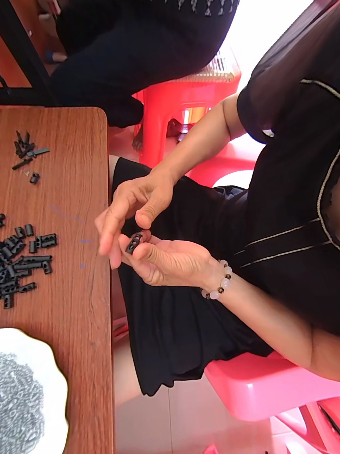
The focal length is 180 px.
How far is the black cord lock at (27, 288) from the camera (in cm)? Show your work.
Edge pixels: (18, 291), (36, 285)
Actual span ~ 2.7 cm
Span in pixels = sqrt((36 - 18)**2 + (291 - 285)**2) = 19 px
Depth = focal length * actual span / span in pixels = 180 * 2.7 / 19 = 25.6 cm
